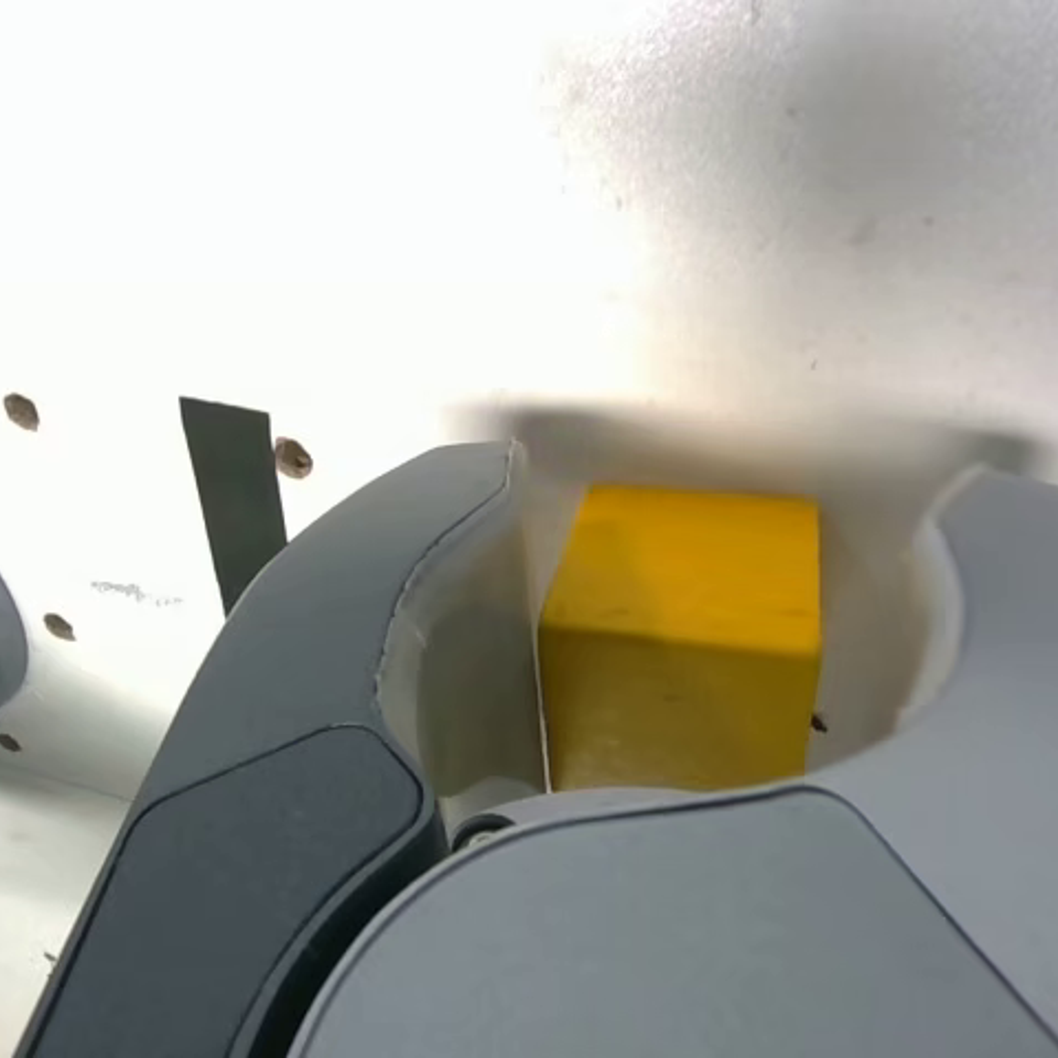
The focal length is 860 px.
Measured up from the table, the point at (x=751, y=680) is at 0.043 meters.
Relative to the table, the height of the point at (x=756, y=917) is 0.100 meters.
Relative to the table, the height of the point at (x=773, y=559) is 0.021 meters.
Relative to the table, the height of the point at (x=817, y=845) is 0.094 meters.
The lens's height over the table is 0.132 meters.
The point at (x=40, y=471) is 0.000 meters above the table.
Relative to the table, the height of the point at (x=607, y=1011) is 0.107 meters.
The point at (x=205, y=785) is 0.095 meters above the table.
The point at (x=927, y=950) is 0.100 meters above the table.
